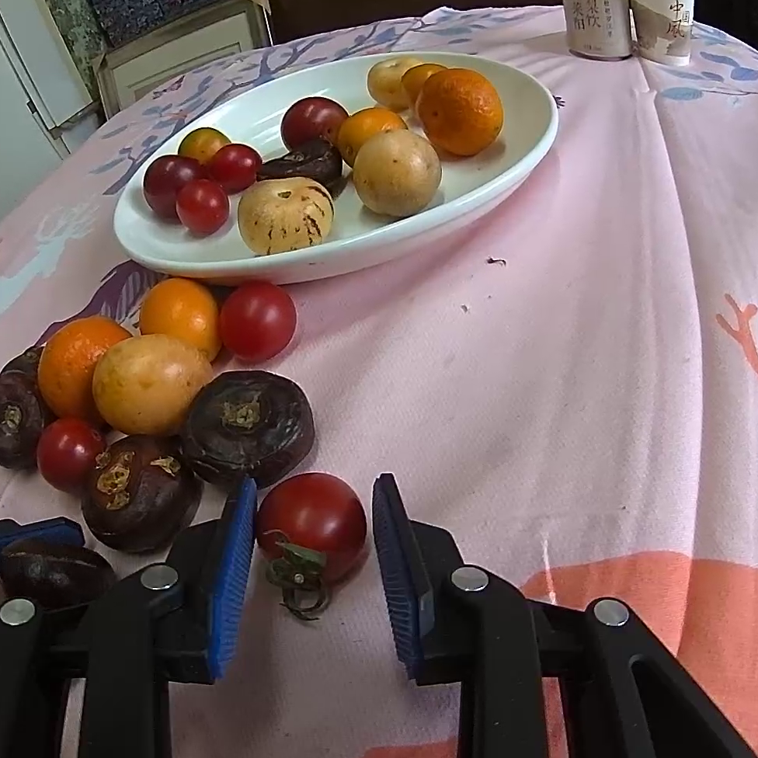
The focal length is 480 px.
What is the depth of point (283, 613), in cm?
11.7
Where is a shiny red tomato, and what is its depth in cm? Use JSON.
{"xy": [257, 317], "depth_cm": 17.6}
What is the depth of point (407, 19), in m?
0.495
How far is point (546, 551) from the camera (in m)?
0.106
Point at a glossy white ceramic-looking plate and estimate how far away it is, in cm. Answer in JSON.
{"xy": [365, 239], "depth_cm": 16.0}
